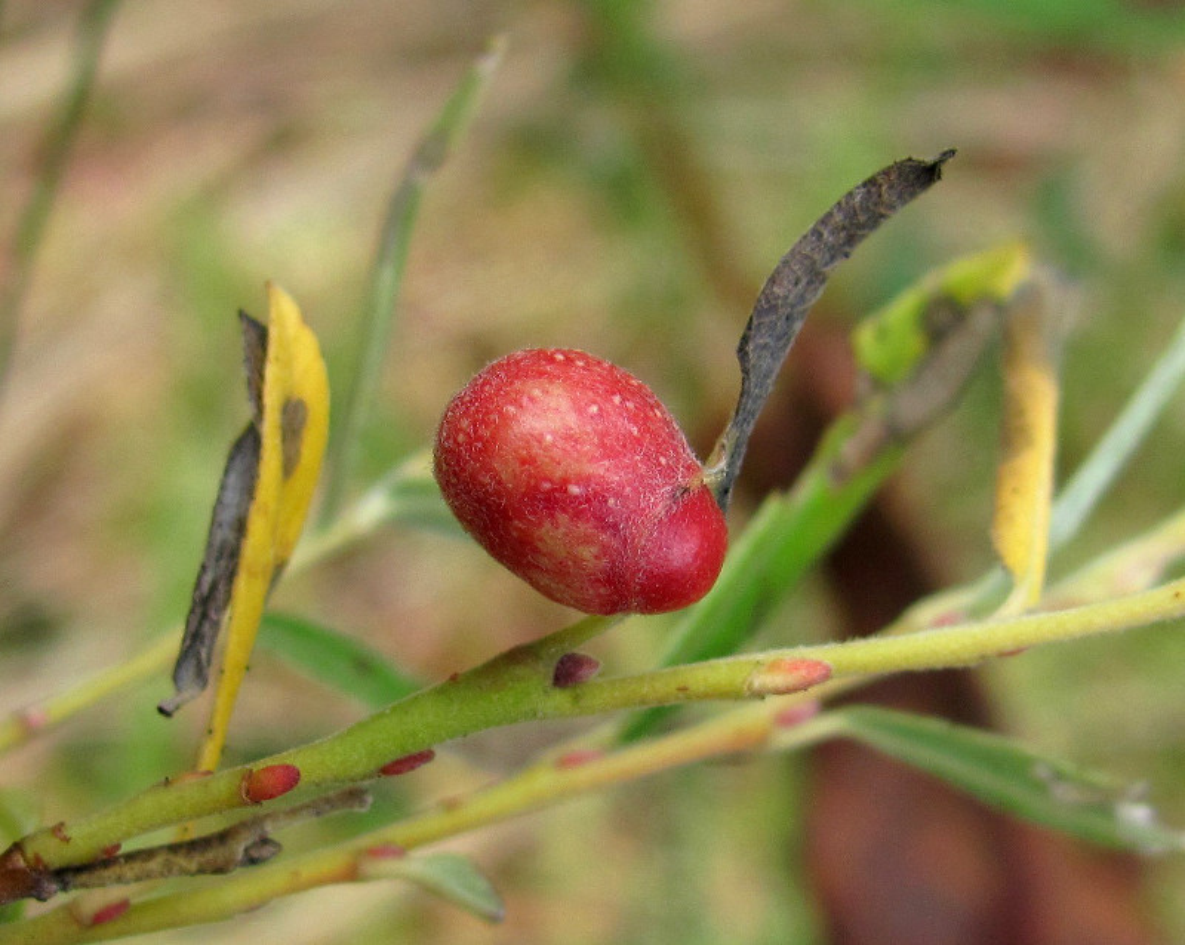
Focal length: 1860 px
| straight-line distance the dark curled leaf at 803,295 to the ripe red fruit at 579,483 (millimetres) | 9 |
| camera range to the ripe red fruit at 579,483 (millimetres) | 53 |
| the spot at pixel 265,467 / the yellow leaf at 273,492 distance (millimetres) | 1 |
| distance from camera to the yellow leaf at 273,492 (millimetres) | 59 |
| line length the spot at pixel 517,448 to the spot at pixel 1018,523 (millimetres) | 24 |
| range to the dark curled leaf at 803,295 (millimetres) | 56 |
